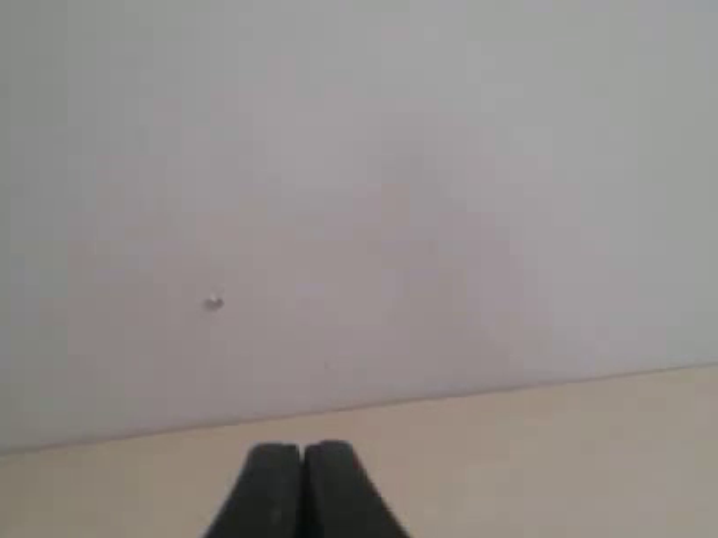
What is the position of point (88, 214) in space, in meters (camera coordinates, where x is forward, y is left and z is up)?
(0.769, 0.242, 0.049)

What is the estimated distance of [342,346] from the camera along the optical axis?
767 mm

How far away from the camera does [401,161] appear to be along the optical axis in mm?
678

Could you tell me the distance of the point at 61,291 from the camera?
811mm

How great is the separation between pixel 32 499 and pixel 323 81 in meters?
0.464

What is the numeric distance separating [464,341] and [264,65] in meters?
0.275

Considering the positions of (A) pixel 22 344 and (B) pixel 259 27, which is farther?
(A) pixel 22 344

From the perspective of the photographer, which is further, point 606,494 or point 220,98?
point 220,98

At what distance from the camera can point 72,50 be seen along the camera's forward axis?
70.7 cm

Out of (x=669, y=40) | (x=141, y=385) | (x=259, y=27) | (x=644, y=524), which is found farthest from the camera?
(x=141, y=385)

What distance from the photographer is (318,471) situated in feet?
0.346

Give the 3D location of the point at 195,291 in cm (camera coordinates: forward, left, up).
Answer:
(77.7, 14.7, -2.0)

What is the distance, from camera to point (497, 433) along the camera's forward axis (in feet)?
2.217

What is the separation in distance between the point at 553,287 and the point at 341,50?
24.3 cm

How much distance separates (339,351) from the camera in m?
0.771

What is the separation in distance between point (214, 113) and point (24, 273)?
26.5 cm

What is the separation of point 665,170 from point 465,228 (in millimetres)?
146

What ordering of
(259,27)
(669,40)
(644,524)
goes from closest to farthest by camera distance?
(644,524)
(669,40)
(259,27)

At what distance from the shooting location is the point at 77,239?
783 millimetres

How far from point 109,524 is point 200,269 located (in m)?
0.224

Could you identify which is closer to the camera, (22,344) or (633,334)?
(633,334)

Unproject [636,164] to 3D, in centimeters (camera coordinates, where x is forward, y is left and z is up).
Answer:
(63.6, -19.4, 7.3)

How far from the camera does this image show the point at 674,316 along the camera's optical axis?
0.675 m
